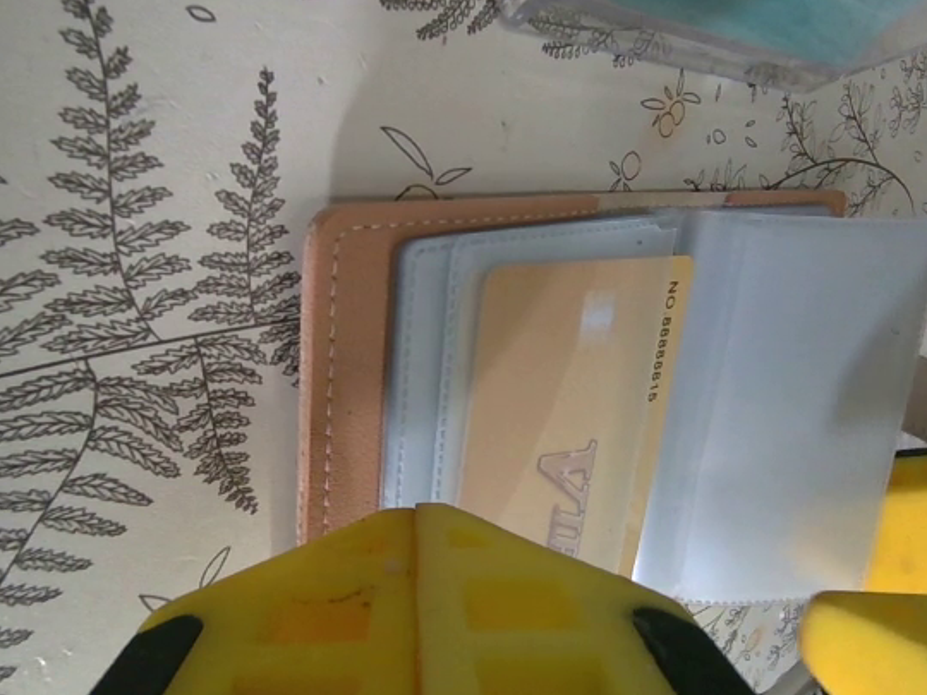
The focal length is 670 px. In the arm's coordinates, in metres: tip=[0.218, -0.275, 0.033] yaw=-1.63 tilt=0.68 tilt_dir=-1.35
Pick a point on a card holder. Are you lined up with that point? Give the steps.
Card holder: pixel (315, 397)
Where the gripper would land if it went straight down: (375, 507)
Offset right in the picture ≈ -0.008 m
Offset up in the picture ≈ 0.020 m
Picture right, in the arm's axes = (cos(yaw), sin(yaw)) = (cos(-1.63), sin(-1.63)) = (-0.059, -0.998)
Picture up, in the arm's axes = (-sin(yaw), cos(yaw)) = (0.998, -0.059)
Move = offset right * picture right + offset up * picture up = -0.008 * (-0.059, -0.998) + 0.020 * (0.998, -0.059) = (0.020, 0.007) m
Goal = tip + move = (0.218, -0.275) + (0.020, 0.007) = (0.238, -0.268) m
Length of the move = sqrt(0.020^2 + 0.007^2) = 0.021 m
Lined up (within 0.02 m)? 0.021 >= 0.02, so no
